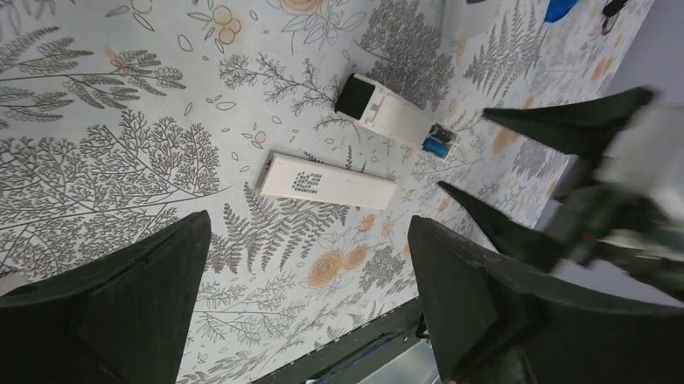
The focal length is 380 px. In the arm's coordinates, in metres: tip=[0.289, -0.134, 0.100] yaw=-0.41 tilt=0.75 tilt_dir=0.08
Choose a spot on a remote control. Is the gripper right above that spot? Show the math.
Remote control: pixel (474, 16)
Going straight down, the gripper lands at: (209, 148)
Offset right in the image ≈ 0.214 m
Offset up in the image ≈ 0.052 m
Image right, in the arm's axes = (cos(yaw), sin(yaw)) = (cos(-0.41), sin(-0.41)) = (0.917, -0.399)
Image up, in the arm's axes = (-sin(yaw), cos(yaw)) = (0.399, 0.917)
Move = offset right · image right + offset up · image up = 0.214 · (0.917, -0.399) + 0.052 · (0.399, 0.917) = (0.217, -0.038) m
New position = tip + move = (0.289, -0.134) + (0.217, -0.038) = (0.506, -0.172) m
Length of the move = √(0.217² + (-0.038)²) = 0.220 m
Lined up (within 0.02 m)? 0.220 ≥ 0.02, so no
